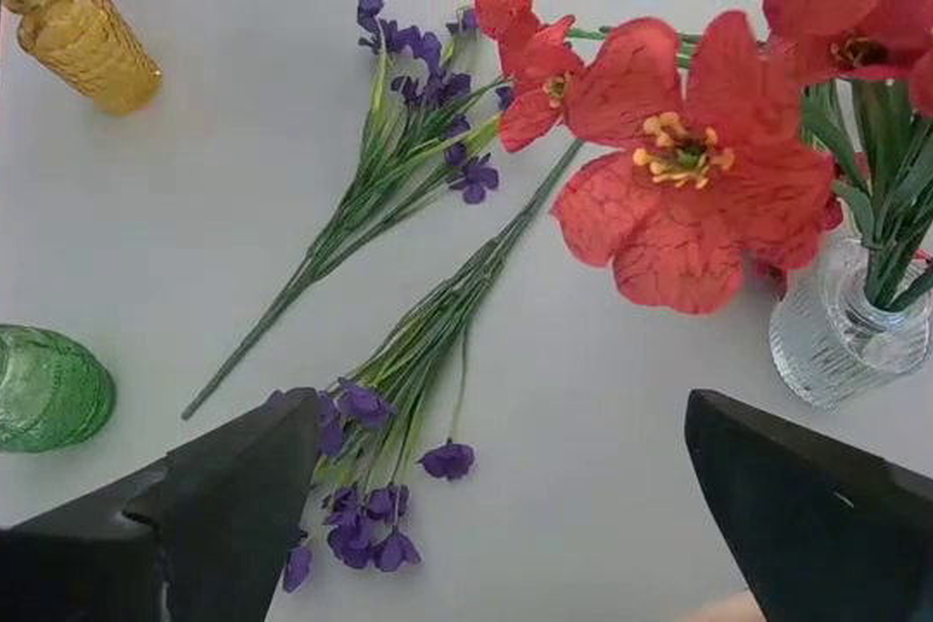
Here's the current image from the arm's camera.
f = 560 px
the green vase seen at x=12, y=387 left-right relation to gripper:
Left
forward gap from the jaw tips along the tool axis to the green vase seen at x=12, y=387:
172 mm
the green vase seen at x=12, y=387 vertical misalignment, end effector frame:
88 mm down
